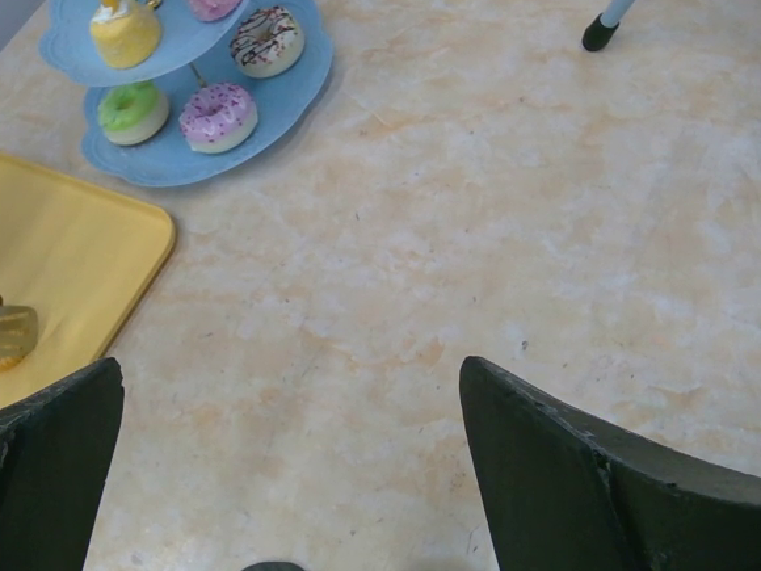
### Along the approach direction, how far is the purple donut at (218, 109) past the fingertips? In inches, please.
About 14.0 in.

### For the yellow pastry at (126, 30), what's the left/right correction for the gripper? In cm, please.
Left by 13.3 cm.

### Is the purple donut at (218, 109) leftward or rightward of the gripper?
Left.

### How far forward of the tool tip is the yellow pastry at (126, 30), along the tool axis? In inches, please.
About 13.9 in.

